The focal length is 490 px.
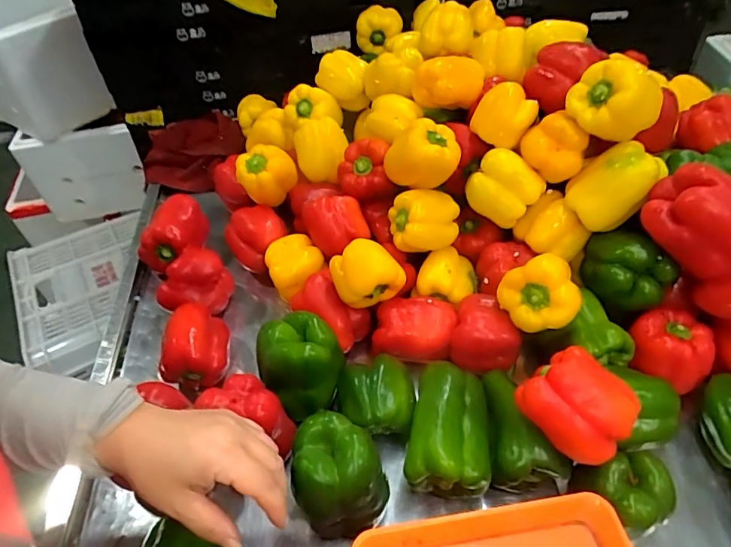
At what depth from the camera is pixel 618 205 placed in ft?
1.76

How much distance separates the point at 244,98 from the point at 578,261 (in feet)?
2.39

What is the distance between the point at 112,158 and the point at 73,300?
1.457 feet

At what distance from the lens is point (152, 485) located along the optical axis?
0.34m

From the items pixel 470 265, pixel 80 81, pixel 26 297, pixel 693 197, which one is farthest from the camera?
pixel 80 81

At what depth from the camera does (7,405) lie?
1.137 ft

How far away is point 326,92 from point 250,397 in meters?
0.53

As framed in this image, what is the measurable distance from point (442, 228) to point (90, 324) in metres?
0.76

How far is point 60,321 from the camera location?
99.6cm

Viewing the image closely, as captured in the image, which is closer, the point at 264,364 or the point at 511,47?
the point at 264,364

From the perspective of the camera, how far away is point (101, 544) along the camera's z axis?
0.46 metres

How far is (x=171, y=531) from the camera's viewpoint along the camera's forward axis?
1.316ft

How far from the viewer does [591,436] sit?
0.40 m

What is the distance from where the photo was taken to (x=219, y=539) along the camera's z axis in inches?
13.74

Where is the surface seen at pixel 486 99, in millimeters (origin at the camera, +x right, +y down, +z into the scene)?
(148, -212, 597)

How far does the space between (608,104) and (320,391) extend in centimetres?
42.1

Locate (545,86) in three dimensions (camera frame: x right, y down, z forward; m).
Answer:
(0.234, -0.243, 0.637)

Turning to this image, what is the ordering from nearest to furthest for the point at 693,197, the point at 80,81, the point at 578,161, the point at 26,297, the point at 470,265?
the point at 693,197
the point at 578,161
the point at 470,265
the point at 26,297
the point at 80,81

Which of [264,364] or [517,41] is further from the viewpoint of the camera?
[517,41]

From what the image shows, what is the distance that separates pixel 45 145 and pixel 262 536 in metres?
1.20

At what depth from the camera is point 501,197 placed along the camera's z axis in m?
0.60

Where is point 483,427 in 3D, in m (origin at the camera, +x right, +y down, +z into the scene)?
(0.113, 0.149, 0.472)

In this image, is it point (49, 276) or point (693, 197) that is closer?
point (693, 197)
